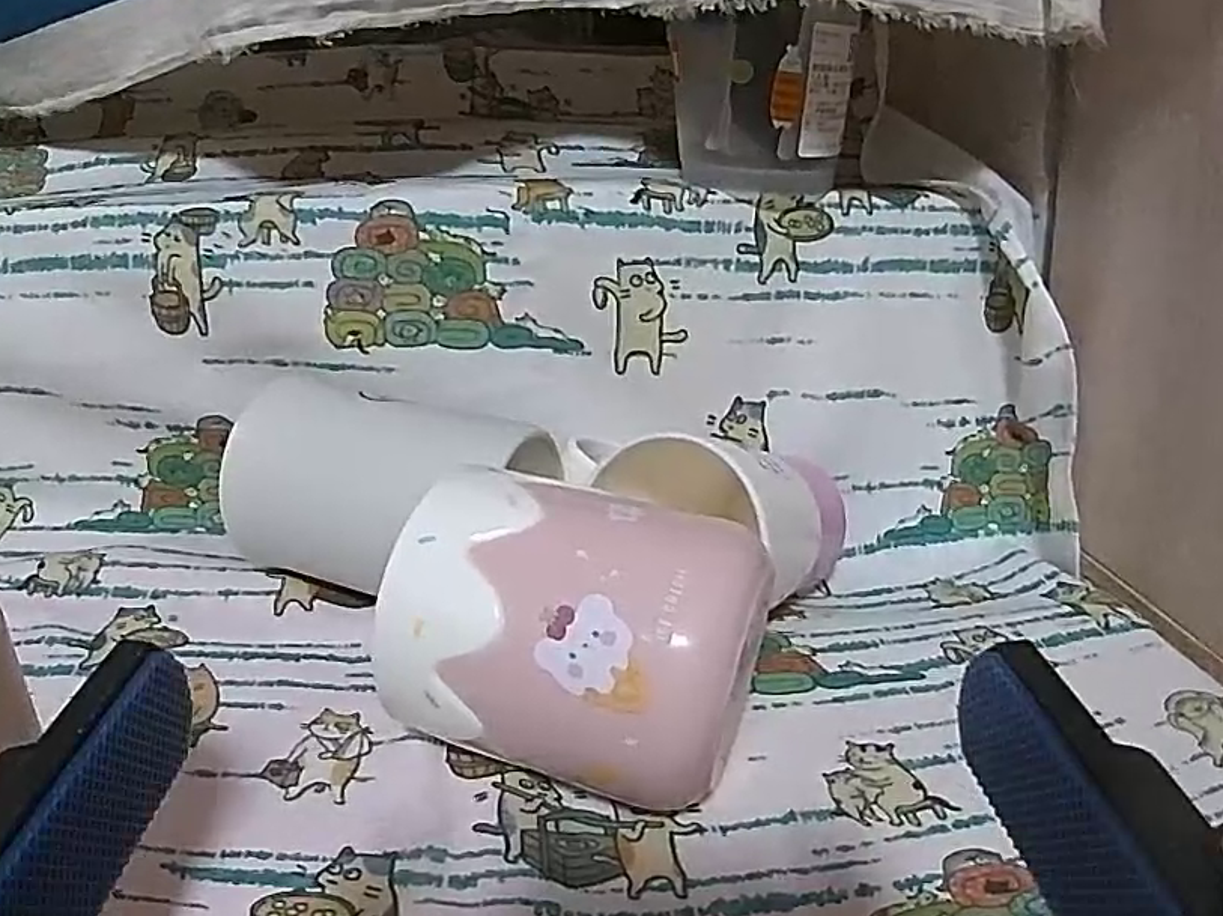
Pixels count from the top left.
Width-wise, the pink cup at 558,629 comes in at 97 millimetres.
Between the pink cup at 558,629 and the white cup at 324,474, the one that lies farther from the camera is the white cup.
